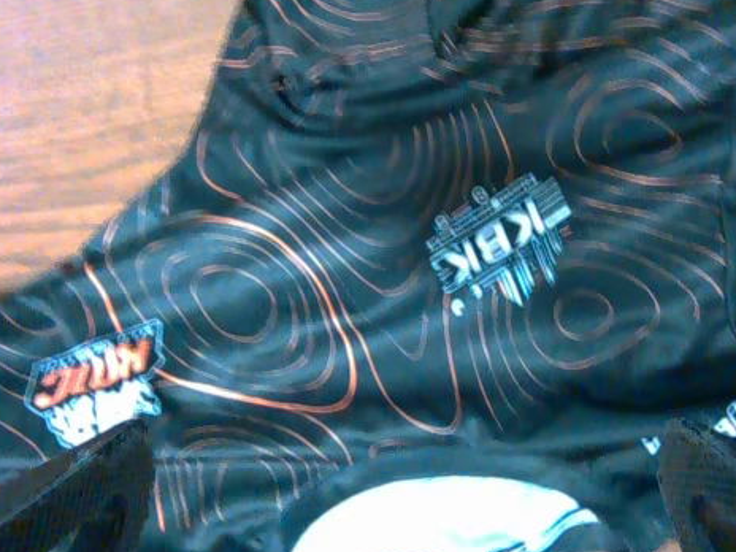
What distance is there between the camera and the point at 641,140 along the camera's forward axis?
0.904 feet

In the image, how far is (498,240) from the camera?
282mm

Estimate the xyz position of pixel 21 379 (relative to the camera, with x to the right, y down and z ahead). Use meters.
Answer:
(-0.194, 0.058, 0.300)

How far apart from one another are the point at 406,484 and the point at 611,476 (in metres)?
0.105

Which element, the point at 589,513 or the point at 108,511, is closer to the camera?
the point at 108,511

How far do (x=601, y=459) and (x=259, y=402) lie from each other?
0.599 ft

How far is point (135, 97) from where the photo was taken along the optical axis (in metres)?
0.323

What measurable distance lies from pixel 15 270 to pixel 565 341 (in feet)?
1.039

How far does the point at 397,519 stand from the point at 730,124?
0.273m

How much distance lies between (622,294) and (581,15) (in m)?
0.169

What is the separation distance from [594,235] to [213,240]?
21.4cm

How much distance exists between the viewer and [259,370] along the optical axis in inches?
11.29

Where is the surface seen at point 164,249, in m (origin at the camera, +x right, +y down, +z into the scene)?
(-0.117, -0.015, 0.305)

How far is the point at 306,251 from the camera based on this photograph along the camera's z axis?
29.5 cm

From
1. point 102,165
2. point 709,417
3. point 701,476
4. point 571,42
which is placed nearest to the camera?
point 701,476

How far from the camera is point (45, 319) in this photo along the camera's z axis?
1.002 feet

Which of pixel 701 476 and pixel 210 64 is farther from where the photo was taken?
pixel 210 64

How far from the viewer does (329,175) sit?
0.300m

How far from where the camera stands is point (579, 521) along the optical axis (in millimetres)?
254

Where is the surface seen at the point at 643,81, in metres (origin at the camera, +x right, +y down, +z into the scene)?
(0.155, -0.109, 0.278)

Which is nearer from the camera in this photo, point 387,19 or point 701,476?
point 701,476

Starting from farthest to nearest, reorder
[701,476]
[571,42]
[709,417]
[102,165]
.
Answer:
1. [102,165]
2. [571,42]
3. [709,417]
4. [701,476]

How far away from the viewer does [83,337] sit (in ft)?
0.987
